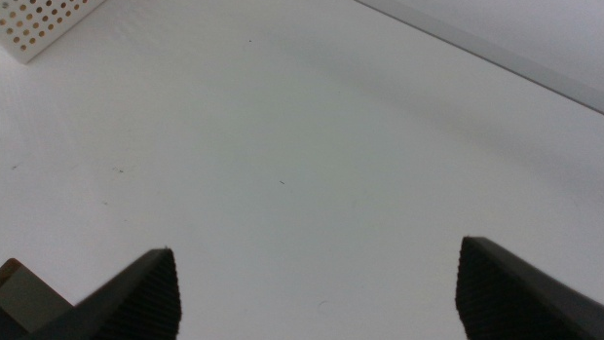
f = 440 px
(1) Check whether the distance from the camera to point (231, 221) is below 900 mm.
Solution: Yes.
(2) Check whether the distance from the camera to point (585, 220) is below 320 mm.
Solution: No.
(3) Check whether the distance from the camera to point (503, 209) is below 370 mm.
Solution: No.
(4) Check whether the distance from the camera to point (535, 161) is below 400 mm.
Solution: No.
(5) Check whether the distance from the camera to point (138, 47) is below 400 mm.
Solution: No.
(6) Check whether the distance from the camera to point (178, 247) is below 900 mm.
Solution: Yes.
